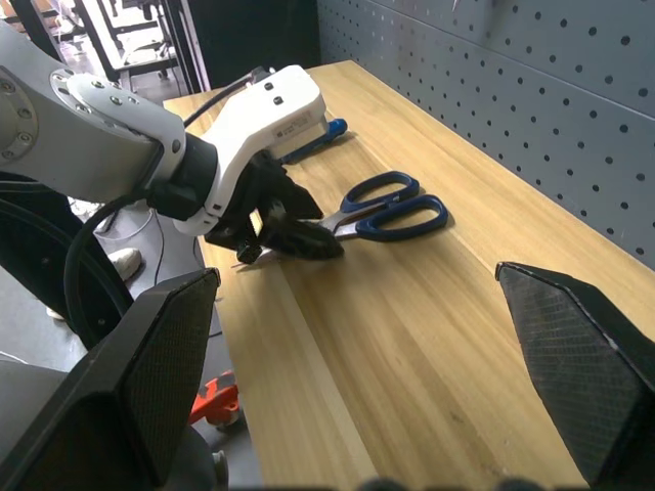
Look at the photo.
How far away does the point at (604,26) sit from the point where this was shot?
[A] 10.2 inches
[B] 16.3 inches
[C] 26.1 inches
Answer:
[A]
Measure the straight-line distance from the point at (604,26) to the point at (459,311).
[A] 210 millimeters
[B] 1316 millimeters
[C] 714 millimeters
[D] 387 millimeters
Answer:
[A]
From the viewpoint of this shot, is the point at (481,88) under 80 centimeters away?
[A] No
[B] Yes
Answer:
[B]
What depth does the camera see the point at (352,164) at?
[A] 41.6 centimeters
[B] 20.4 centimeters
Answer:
[A]
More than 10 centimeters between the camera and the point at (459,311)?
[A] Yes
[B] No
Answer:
[A]
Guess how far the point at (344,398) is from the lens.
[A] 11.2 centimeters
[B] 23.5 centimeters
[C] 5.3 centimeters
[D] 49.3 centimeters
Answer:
[B]
